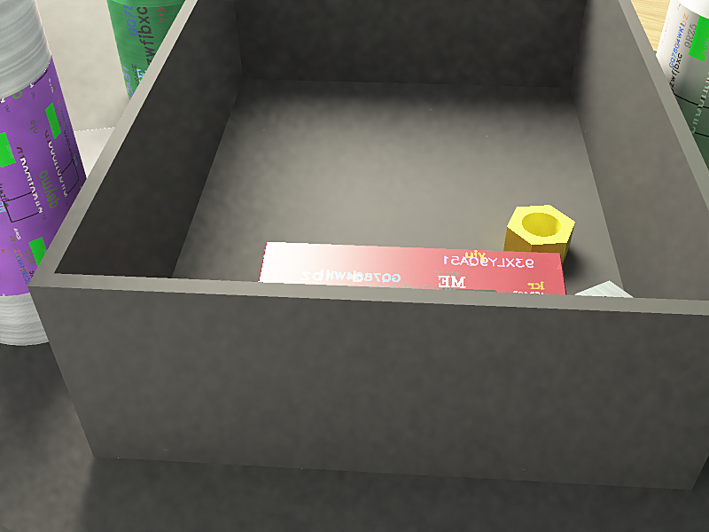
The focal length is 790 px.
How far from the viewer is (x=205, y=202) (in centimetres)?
56.1

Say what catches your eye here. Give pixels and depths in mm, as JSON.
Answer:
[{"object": "nut", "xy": [540, 226], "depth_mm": 523}]

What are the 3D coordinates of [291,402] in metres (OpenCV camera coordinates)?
(-0.029, 0.063, 0.365)

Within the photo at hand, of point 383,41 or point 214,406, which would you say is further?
point 383,41

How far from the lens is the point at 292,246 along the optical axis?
0.454 meters

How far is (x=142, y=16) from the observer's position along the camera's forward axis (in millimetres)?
594

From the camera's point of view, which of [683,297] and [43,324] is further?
[683,297]

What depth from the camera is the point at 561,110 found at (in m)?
0.650

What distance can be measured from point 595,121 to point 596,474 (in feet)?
0.962

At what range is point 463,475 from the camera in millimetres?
394

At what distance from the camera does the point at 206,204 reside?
55.9 cm

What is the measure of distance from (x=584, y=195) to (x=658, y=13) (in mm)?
2086

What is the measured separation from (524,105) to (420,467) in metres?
0.370

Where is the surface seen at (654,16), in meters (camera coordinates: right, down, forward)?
(0.897, -0.746, 2.364)

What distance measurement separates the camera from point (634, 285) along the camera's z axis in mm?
469

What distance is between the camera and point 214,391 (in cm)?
36.3

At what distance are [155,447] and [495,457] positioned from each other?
0.169m

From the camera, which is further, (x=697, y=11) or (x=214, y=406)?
(x=697, y=11)
